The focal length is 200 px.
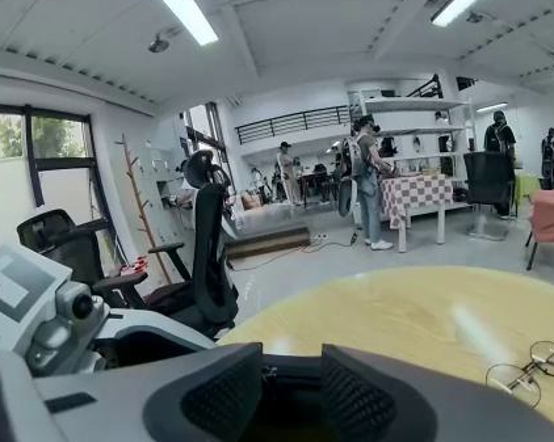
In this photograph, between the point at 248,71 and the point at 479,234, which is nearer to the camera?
the point at 479,234

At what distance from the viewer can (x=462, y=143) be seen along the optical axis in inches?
104.88

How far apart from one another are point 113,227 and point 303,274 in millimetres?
2649

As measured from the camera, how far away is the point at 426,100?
7.531 feet

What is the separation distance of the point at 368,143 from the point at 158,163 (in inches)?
107.15

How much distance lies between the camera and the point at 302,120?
5.839 m

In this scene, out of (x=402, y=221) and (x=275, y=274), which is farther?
(x=275, y=274)

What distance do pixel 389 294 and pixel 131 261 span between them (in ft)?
10.441

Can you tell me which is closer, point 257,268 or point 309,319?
point 309,319

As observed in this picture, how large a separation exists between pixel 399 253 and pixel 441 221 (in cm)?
60.1

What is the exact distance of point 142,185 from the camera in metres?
2.270

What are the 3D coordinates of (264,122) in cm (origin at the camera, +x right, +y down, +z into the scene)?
(-40.7, -301.5, 590.4)

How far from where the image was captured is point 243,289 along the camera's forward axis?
206.7cm

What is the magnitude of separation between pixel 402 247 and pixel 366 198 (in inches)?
26.17

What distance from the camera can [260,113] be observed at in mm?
5890

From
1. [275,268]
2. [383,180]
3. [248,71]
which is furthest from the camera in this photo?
[248,71]

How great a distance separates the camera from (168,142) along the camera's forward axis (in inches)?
144.70

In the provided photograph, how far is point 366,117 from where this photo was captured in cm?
202.4

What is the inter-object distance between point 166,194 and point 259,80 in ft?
7.715

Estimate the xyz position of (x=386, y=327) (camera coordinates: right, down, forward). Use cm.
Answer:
(13.3, 12.8, 19.9)

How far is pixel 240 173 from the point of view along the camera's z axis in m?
6.212

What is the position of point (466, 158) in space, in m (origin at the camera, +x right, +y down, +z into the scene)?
(2.122, -0.805, 1.688)

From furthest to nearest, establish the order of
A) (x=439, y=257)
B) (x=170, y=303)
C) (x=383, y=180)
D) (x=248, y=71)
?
(x=248, y=71) > (x=383, y=180) > (x=439, y=257) > (x=170, y=303)
